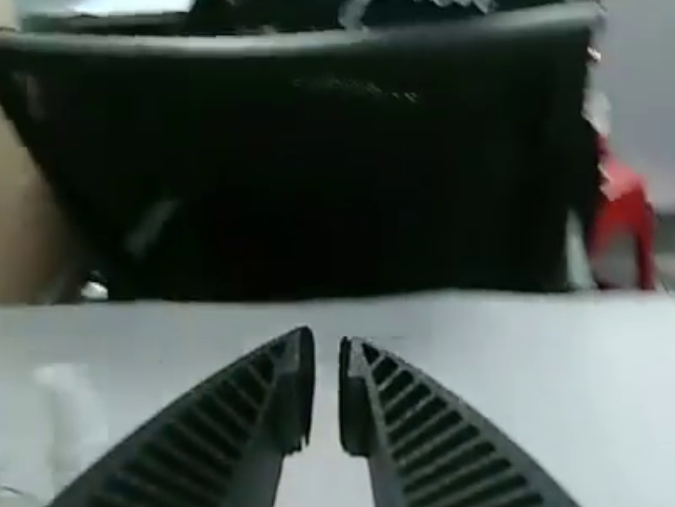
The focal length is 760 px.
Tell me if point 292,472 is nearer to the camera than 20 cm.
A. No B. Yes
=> A.
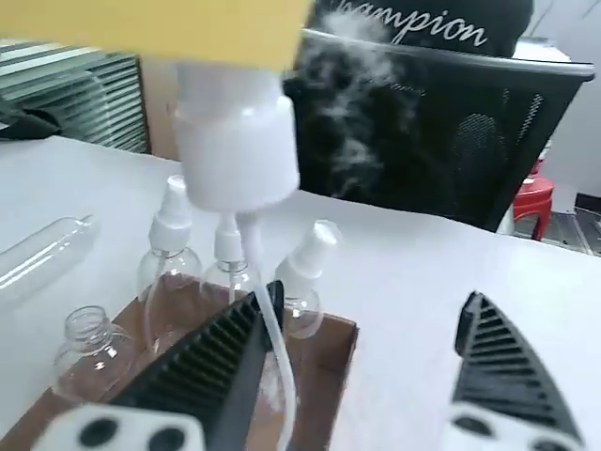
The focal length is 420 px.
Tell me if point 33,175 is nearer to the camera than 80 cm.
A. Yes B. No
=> A.
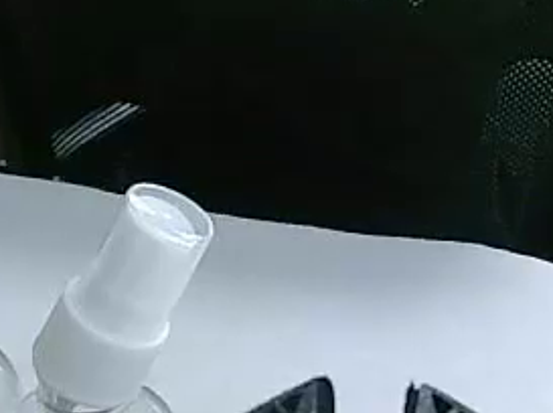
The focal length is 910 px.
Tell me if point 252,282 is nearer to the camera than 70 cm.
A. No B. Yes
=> B.
